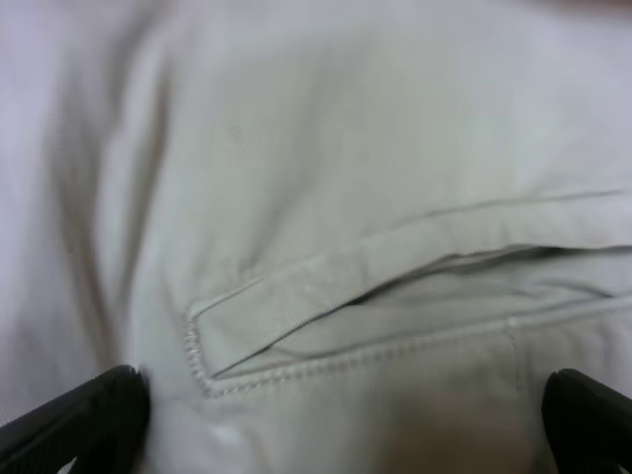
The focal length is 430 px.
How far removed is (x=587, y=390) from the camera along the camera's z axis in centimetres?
7.7

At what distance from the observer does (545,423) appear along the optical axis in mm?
93

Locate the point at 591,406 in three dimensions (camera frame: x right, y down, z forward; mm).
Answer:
(51, 31, 75)

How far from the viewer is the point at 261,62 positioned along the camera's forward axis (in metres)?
0.130

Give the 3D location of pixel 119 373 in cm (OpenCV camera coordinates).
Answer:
(-4.0, 2.8, 9.0)

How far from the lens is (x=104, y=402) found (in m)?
0.083

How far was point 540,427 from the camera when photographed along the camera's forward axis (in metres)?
0.099

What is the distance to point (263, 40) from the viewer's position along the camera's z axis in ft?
0.434

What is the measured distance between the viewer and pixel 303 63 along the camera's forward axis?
0.427 feet

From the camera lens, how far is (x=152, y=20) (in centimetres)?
13.3

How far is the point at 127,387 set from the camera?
9.1 centimetres

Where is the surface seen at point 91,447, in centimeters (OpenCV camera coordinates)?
(-4.1, 3.9, 8.1)
